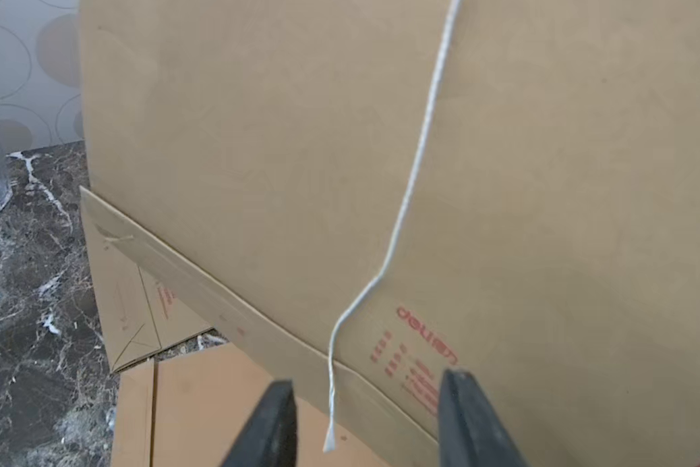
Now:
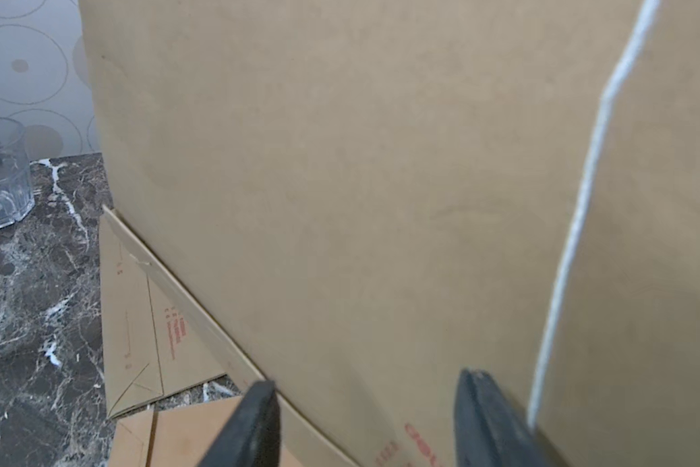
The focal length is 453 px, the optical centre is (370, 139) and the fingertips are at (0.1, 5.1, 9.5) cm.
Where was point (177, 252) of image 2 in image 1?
[167, 214]
